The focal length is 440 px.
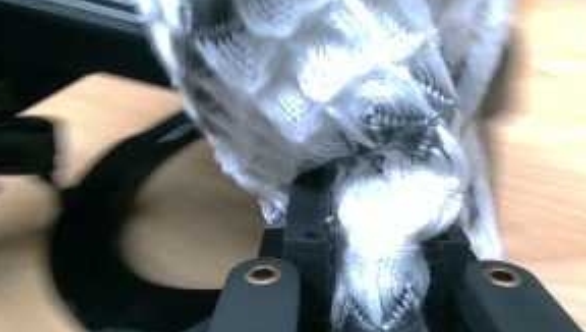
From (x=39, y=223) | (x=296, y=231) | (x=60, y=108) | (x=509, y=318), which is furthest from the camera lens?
(x=60, y=108)

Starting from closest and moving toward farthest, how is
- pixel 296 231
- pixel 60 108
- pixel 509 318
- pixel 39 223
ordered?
pixel 509 318, pixel 296 231, pixel 39 223, pixel 60 108

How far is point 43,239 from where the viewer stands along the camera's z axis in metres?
0.304

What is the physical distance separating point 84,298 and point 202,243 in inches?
2.75

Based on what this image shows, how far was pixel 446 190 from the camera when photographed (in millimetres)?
77

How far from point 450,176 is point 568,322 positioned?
0.097ft

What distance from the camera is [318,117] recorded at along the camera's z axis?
0.083 m

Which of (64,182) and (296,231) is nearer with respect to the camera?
(296,231)

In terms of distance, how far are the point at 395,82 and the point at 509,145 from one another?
219 mm

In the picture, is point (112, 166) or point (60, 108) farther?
point (60, 108)

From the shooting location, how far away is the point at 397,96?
7.7cm

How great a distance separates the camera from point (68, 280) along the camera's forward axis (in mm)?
265

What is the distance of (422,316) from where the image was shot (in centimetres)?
7.5

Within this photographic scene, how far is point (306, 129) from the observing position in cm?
8.6

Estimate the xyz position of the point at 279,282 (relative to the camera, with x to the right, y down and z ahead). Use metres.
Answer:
(-0.002, 0.019, 0.071)

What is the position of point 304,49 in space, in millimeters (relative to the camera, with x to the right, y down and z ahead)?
(2, -21, 83)

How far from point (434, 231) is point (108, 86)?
1.649ft

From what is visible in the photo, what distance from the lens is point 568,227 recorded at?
0.204 meters

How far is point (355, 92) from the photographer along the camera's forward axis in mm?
79

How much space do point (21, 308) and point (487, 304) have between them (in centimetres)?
27.1

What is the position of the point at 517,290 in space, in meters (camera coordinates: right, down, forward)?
(0.036, 0.020, 0.067)

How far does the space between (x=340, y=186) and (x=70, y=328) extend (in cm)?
21.0

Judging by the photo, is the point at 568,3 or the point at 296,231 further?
the point at 568,3
